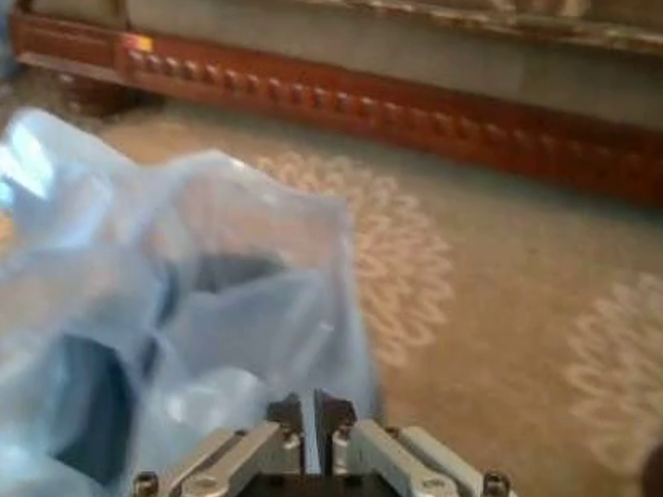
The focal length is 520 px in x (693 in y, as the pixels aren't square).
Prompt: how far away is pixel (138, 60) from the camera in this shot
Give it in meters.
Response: Approximately 0.924 m

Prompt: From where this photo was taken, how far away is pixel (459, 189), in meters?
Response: Approximately 0.957 m

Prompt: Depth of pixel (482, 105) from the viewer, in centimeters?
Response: Approximately 82.6 cm

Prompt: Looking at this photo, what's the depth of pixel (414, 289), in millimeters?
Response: Approximately 791 mm

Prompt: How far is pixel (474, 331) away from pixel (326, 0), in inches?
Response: Approximately 15.9 in

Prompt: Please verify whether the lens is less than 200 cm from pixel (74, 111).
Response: Yes

